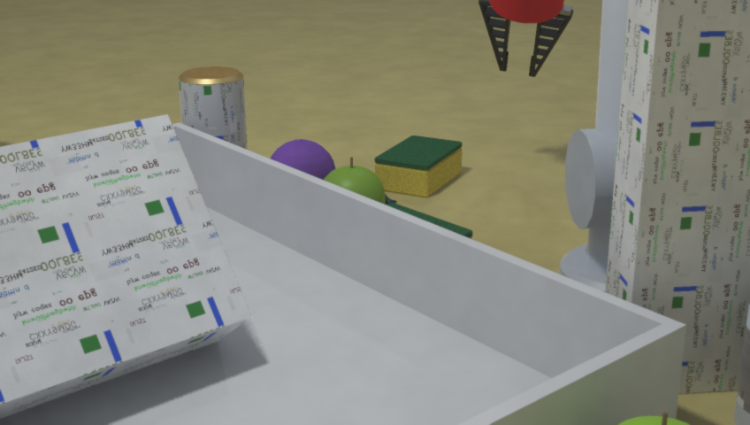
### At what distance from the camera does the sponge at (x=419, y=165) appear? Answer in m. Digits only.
1.04

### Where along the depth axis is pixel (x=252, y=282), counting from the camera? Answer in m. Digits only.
0.85

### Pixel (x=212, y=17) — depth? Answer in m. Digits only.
2.07

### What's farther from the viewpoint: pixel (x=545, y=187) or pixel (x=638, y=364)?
pixel (x=545, y=187)

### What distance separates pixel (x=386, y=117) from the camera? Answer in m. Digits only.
1.35

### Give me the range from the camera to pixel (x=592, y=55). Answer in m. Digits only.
1.70

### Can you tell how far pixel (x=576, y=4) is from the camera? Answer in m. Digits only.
2.19

